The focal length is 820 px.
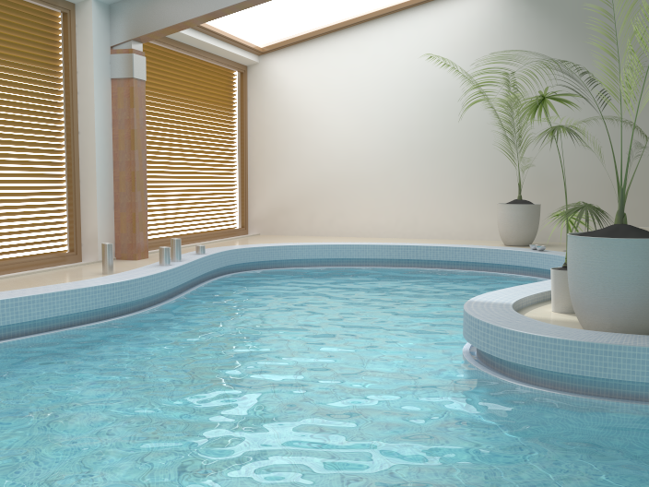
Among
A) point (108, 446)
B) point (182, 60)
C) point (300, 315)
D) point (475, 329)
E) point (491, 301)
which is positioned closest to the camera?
point (108, 446)

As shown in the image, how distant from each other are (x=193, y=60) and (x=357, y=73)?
2816 millimetres

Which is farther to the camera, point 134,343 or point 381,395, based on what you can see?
point 134,343

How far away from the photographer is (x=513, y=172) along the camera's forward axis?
13508 mm

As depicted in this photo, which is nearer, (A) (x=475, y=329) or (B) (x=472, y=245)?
(A) (x=475, y=329)

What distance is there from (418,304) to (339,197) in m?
6.34

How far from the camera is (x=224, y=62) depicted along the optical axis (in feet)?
45.0

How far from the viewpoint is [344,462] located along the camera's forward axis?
360cm

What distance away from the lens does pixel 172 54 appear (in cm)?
1243

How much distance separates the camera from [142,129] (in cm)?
1009

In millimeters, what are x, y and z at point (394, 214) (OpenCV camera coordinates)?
(1201, -499, 14128)

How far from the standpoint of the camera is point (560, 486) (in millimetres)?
3321

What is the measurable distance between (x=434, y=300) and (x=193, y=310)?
8.30 ft

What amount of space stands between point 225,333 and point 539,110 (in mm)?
3094

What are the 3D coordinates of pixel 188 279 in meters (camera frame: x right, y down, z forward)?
(-1.50, 0.39, 9.04)

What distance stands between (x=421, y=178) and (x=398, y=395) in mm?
9501

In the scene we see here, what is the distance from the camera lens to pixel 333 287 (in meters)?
9.57

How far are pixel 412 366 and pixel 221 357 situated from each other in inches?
52.9

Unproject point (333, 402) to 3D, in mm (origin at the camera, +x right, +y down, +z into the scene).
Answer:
(49, 896, 4577)

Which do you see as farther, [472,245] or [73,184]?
[472,245]

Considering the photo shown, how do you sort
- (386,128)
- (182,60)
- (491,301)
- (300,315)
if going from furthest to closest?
(386,128)
(182,60)
(300,315)
(491,301)

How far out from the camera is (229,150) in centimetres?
1468

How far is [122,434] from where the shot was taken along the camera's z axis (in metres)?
3.98
